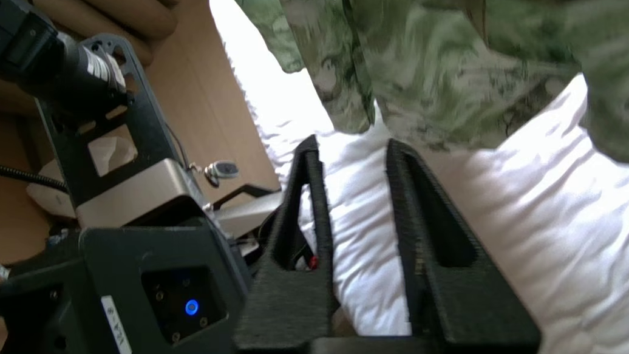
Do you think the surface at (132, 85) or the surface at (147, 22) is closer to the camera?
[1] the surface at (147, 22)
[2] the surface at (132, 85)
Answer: 2
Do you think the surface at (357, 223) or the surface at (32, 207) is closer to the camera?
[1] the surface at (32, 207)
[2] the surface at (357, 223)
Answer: 2
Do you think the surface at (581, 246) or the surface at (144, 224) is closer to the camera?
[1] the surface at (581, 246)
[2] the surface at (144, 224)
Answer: 2
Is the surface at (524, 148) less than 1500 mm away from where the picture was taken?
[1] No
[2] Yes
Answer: 2
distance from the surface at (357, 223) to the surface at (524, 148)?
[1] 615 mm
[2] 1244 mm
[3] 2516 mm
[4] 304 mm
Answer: 4
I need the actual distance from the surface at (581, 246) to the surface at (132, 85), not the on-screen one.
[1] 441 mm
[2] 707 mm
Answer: 2
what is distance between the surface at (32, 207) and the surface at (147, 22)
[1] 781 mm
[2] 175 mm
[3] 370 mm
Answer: 1
